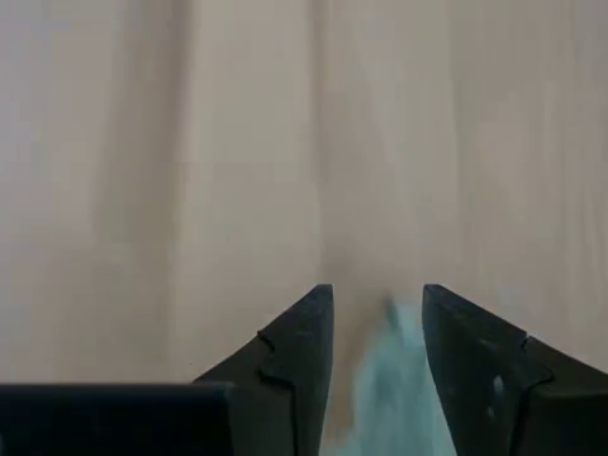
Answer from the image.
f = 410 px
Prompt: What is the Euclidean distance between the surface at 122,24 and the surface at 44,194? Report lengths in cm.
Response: 6.8 cm

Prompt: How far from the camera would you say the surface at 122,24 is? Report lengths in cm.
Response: 15.8 cm

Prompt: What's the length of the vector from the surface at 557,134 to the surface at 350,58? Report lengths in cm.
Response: 7.9 cm

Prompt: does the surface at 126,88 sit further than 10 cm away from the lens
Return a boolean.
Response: True

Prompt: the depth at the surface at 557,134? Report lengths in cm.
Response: 13.9 cm

